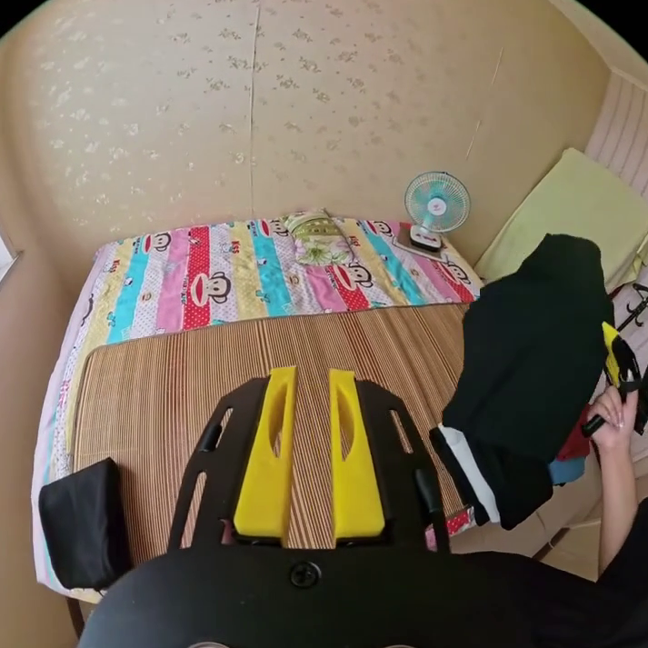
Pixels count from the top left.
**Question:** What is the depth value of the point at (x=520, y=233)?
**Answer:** The depth is 65.8 inches.

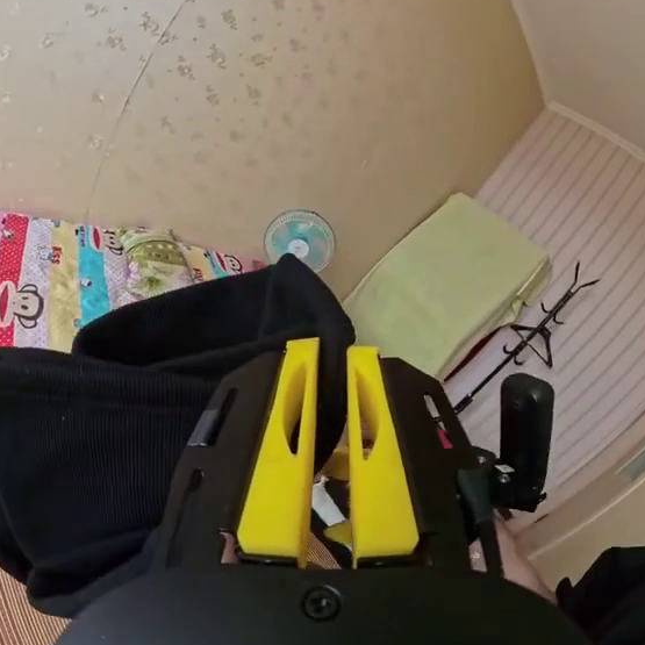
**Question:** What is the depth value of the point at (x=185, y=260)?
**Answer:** The depth is 52.0 inches.

